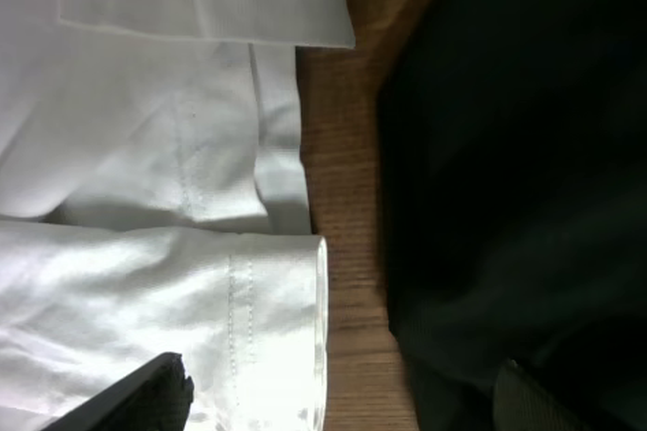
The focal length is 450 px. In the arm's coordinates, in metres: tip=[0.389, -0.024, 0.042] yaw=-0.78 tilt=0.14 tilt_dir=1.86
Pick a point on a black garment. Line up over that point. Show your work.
Black garment: at (580, 100)
Going straight down, the gripper lands at: (360, 268)
Gap right in the image ≈ 0.053 m
Gap up in the image ≈ 0.055 m
Image right, in the arm's axes = (cos(yaw), sin(yaw)) = (cos(-0.78), sin(-0.78)) = (0.711, -0.703)
Image up, in the arm's axes = (-sin(yaw), cos(yaw)) = (0.703, 0.711)
Move = gap right * image right + gap up * image up = 0.053 * (0.711, -0.703) + 0.055 * (0.703, 0.711) = (0.076, 0.002) m
Goal = tip + move = (0.389, -0.024) + (0.076, 0.002) = (0.465, -0.022) m
Length of the move = sqrt(0.076^2 + 0.002^2) = 0.076 m
Lined up to begin with (within 0.02 m)? 0.076 >= 0.02, so no
